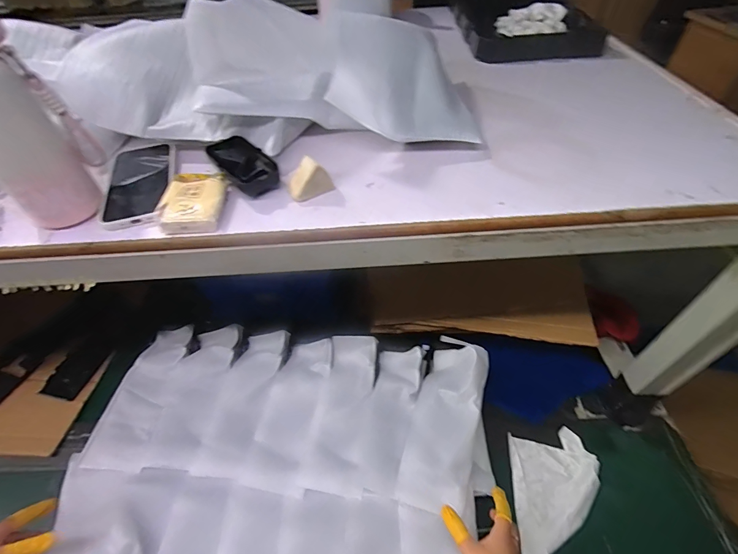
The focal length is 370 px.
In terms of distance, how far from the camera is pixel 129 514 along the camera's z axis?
49.3 centimetres

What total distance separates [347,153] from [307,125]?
8.4 centimetres

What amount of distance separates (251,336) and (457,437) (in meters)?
0.397

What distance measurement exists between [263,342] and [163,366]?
0.174m

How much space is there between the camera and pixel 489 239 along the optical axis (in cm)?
38.7

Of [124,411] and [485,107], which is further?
[124,411]

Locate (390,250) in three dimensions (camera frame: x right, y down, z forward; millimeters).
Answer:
(23, -28, 392)

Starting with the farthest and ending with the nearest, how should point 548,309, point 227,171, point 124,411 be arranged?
point 548,309, point 124,411, point 227,171

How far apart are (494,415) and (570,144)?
46.6 cm

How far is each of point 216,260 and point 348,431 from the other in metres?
0.344

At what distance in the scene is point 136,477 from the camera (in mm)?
529

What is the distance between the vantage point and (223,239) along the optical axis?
1.242 feet

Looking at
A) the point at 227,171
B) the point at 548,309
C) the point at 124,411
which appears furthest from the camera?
the point at 548,309

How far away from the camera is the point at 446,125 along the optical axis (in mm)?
449

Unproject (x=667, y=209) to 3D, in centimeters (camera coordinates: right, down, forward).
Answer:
(30.0, -6.8, 37.0)

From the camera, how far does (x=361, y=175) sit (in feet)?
1.404

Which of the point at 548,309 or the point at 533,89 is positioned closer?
the point at 533,89

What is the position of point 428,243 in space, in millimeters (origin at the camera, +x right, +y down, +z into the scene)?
(63, -35, 387)

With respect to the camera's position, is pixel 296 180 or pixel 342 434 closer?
pixel 296 180

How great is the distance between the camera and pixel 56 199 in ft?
1.268

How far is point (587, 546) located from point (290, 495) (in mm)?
466

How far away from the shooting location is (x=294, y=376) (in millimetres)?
633

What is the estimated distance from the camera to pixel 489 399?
0.678m
